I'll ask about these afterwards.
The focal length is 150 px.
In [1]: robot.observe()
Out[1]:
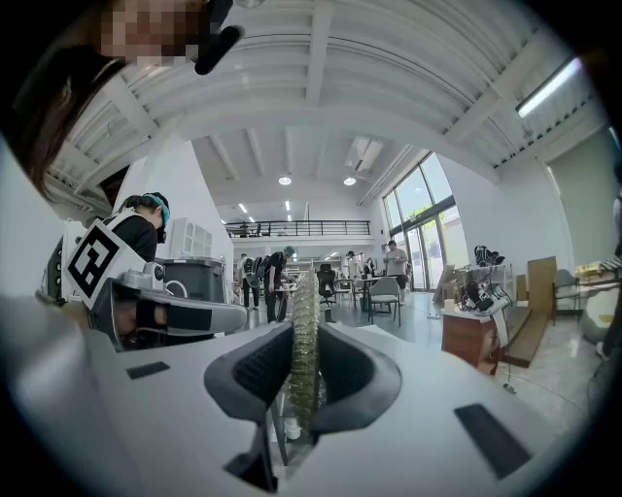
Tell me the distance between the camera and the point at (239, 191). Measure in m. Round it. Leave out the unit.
6.5
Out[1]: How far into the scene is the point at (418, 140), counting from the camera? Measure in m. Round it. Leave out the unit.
1.3
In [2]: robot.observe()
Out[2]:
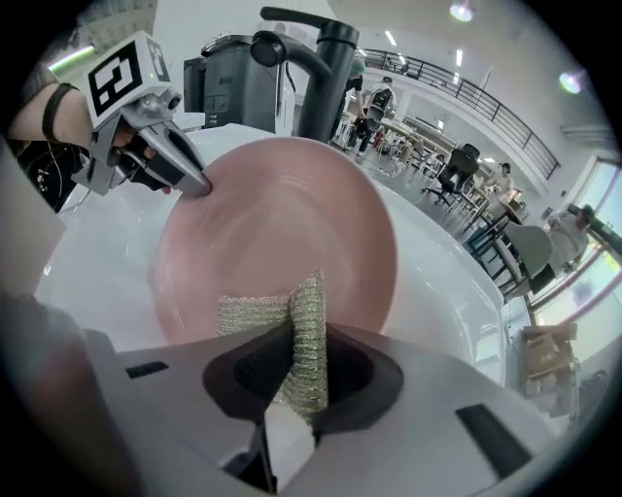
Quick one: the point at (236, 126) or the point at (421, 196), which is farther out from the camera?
point at (421, 196)
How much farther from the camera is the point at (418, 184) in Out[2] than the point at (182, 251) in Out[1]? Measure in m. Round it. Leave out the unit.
1.3
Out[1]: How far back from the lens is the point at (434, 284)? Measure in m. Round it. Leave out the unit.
3.7
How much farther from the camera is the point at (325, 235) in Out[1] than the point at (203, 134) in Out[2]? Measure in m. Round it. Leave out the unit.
6.6
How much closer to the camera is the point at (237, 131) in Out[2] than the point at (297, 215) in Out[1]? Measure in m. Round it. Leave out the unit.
7.3
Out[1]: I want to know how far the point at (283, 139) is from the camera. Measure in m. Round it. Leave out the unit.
4.8
